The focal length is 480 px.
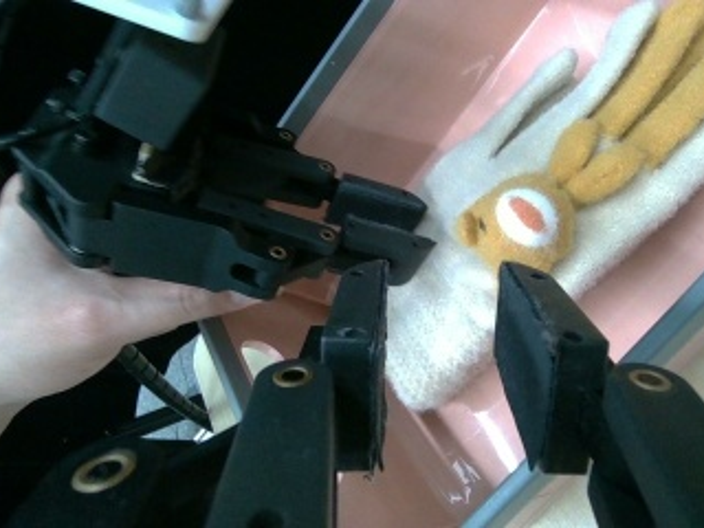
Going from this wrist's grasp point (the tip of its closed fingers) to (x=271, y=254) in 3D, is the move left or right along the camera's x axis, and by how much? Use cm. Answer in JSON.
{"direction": "left", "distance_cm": 4.5}

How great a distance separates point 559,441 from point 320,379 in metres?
0.040

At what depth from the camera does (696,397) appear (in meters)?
0.061

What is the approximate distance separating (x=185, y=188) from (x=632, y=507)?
0.150m

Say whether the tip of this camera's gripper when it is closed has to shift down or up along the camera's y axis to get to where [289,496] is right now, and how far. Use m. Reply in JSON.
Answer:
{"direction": "down", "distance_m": 0.017}

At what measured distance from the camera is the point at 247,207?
17.0 cm

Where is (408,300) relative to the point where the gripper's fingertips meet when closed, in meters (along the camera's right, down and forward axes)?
(0.006, 0.010, 0.100)

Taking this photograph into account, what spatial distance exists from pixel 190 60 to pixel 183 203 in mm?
48

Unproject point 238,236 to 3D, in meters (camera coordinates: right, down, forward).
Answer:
(-0.036, -0.009, 0.158)

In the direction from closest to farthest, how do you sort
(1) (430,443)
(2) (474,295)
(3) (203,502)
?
(3) (203,502), (2) (474,295), (1) (430,443)

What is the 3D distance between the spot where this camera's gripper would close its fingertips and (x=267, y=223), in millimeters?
78

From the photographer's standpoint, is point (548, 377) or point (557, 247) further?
point (557, 247)

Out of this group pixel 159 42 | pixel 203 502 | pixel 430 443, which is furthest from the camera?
pixel 430 443

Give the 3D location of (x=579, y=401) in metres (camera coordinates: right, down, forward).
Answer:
(0.036, 0.022, 0.072)

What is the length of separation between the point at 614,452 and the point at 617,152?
14.0 centimetres

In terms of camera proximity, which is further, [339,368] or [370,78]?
[370,78]

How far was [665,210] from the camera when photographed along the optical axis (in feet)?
0.535

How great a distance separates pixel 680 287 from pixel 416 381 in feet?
0.364

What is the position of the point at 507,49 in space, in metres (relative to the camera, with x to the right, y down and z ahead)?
(0.089, -0.123, 0.266)

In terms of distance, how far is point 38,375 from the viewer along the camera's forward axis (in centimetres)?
18.6

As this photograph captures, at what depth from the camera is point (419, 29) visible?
0.779ft

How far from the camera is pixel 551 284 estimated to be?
90mm

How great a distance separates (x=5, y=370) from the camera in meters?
0.182

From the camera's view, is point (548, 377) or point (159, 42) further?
point (159, 42)

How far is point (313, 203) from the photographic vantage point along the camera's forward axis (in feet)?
0.694

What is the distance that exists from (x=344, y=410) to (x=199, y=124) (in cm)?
15.1

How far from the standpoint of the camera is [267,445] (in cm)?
5.8
